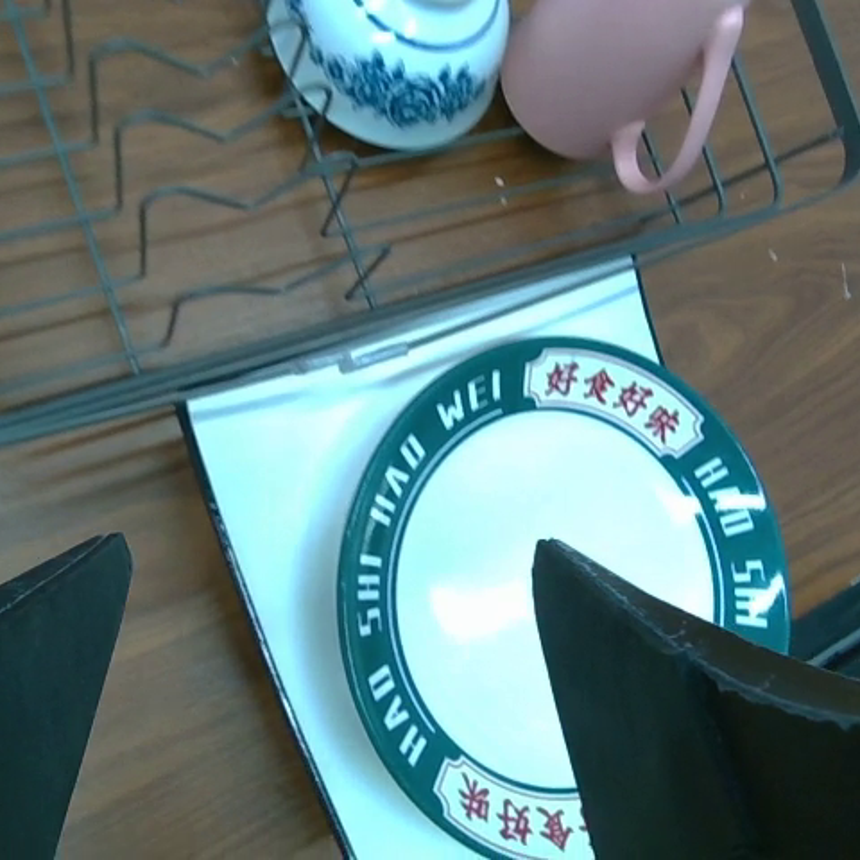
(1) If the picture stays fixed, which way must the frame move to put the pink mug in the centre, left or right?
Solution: right
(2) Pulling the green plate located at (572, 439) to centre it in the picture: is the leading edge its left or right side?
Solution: left
